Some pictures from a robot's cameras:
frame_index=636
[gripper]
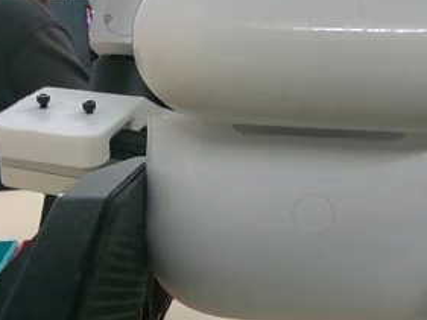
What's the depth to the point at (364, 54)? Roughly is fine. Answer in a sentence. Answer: I'd estimate 72 mm.
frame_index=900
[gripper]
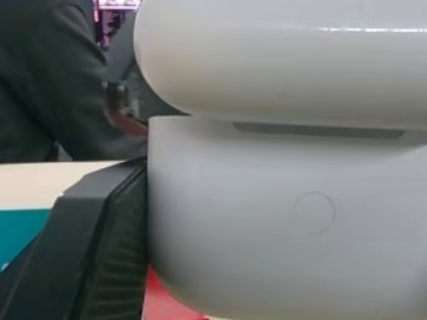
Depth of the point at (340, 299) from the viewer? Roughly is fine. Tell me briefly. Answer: 82 mm.
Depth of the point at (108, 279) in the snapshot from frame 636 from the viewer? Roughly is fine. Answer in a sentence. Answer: It's 72 mm away.
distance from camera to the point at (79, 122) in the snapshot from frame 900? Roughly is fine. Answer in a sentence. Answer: It's about 914 mm away.
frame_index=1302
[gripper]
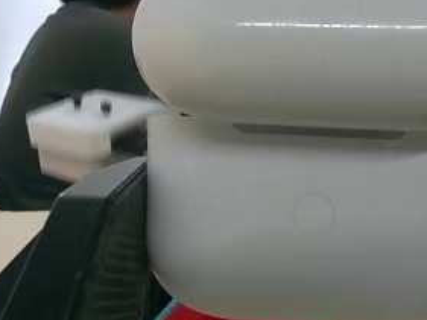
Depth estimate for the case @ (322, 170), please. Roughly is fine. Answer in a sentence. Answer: Its depth is about 83 mm.
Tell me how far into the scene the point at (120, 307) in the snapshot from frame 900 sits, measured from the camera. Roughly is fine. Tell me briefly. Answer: 75 mm or so.
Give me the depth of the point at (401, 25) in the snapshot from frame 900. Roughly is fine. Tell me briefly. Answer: Around 73 mm.
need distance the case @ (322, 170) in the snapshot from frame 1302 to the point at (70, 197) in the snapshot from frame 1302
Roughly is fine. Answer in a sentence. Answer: The distance is about 34 mm.
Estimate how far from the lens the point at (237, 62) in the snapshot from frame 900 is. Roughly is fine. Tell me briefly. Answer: Approximately 75 mm.
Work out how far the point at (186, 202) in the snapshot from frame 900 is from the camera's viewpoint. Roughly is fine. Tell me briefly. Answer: 86 mm or so.
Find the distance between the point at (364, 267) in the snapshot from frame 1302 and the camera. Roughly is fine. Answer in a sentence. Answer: I'd estimate 82 mm.
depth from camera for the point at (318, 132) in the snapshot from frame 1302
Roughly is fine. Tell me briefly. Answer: Roughly 83 mm.
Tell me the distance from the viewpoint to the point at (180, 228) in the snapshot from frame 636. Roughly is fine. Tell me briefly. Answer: Somewhere near 86 mm.
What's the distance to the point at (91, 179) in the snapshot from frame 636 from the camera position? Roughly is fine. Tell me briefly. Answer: Around 88 mm.
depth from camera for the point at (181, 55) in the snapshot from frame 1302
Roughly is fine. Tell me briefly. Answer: Around 79 mm.
